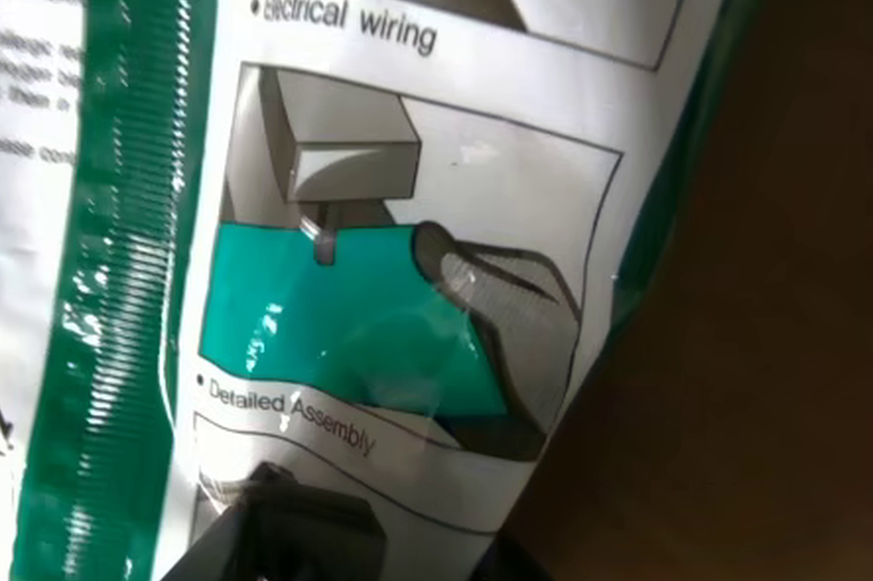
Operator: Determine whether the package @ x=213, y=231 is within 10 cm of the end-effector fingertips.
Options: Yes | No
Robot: Yes
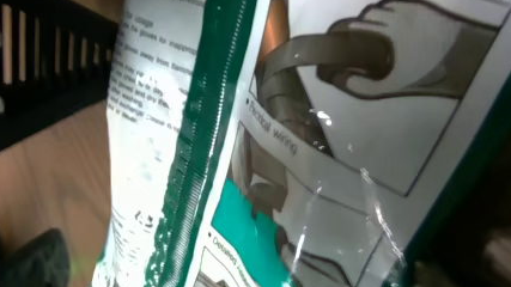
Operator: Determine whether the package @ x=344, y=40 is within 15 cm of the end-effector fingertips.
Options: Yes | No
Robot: Yes
